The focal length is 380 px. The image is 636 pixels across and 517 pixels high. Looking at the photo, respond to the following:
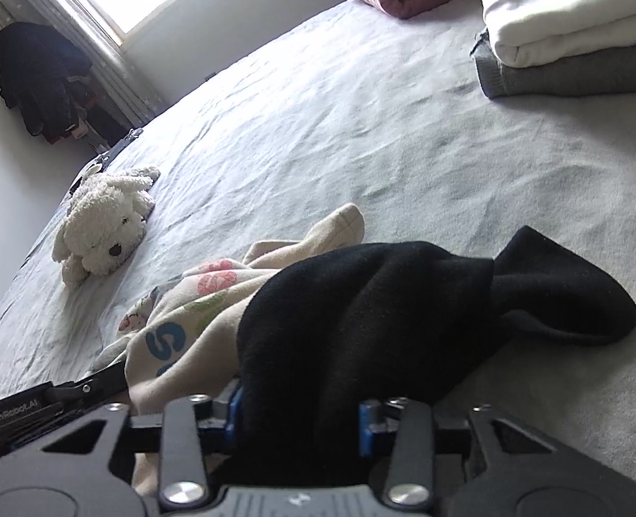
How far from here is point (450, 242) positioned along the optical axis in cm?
23.3

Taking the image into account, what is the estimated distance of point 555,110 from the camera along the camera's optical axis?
0.853 feet

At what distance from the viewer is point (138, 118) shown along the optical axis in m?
2.298

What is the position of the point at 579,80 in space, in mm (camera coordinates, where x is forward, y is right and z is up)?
(245, 224, 156)

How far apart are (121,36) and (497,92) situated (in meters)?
2.721

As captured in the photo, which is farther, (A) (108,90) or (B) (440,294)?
(A) (108,90)

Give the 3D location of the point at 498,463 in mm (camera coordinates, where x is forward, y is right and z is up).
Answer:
(59, 35, -38)

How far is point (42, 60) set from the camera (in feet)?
5.655

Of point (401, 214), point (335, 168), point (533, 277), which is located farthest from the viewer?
point (335, 168)

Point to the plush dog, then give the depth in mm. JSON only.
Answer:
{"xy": [105, 238], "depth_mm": 496}

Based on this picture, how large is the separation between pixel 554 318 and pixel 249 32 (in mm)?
2479

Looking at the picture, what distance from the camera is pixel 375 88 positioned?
0.451 meters

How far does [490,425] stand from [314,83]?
2.027ft

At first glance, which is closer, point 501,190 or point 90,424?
point 90,424

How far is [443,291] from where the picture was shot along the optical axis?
0.462 ft

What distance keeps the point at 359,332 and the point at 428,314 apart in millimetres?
29

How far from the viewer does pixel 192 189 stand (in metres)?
0.543

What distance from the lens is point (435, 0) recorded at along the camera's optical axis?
0.611 meters
